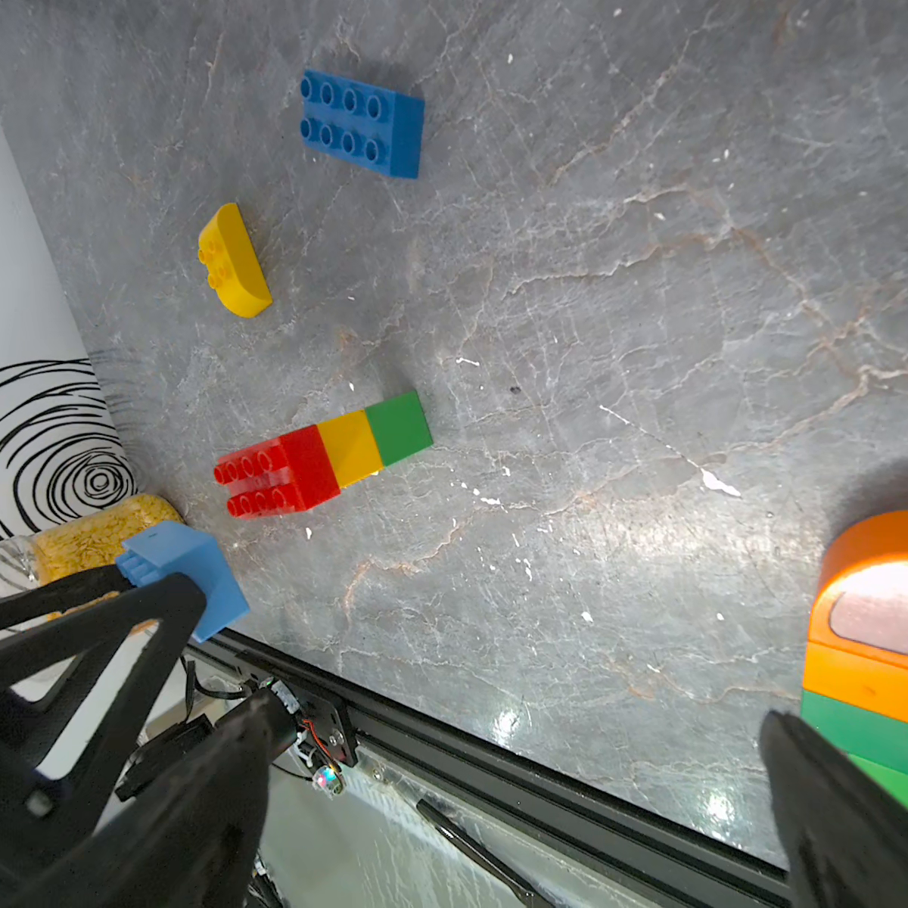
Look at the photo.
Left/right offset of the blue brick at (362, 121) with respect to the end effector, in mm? 74 millimetres to the left
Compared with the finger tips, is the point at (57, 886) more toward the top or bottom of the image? bottom
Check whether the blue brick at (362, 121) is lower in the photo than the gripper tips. no
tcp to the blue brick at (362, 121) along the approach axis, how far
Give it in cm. 21.2 centimetres
